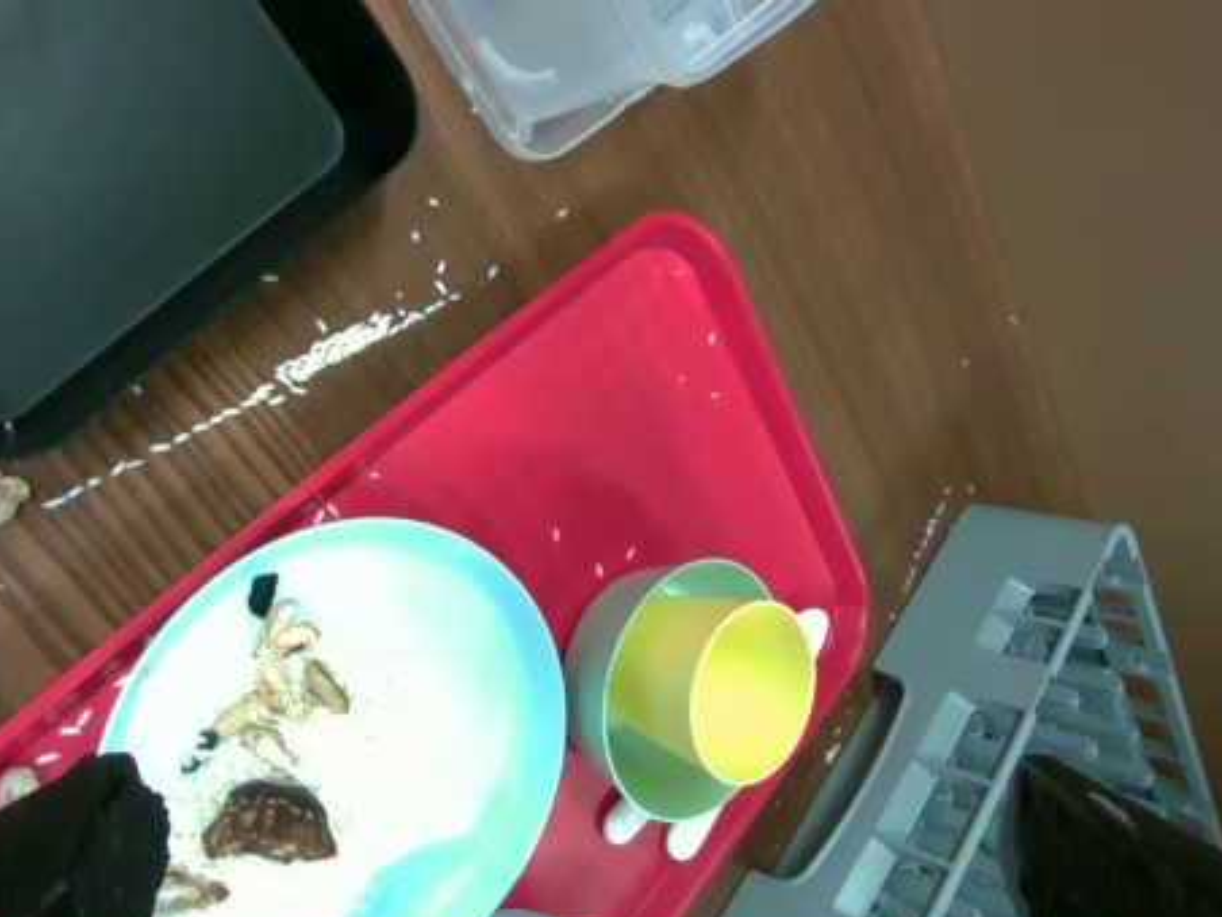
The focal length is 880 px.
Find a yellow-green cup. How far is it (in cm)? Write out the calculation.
Position in the image: (698, 699)
Edge pixels: (678, 753), (754, 600)
Apparent size = sqrt((754 - 678)^2 + (753 - 600)^2) = 171 px
Physical size ≈ 6.7 cm
Distance = focal length * physical size / apparent size = 880 * 6.7 / 171 = 34.5 cm
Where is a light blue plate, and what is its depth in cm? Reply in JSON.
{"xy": [404, 591], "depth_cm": 34.0}
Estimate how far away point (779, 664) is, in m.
0.38
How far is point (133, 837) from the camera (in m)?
0.09
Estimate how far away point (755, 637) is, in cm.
37.0
